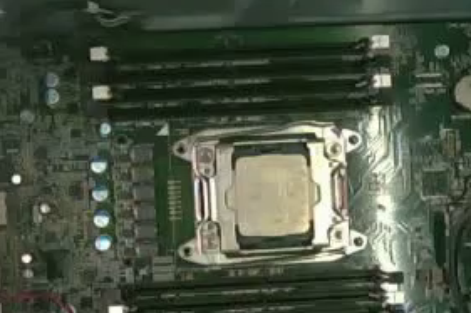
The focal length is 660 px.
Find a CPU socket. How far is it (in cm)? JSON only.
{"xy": [269, 184], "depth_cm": 35.3}
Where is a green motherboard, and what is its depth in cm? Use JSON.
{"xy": [98, 154], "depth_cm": 35.5}
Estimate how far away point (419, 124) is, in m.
0.361
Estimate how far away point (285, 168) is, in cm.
35.2
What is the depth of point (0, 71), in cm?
35.3
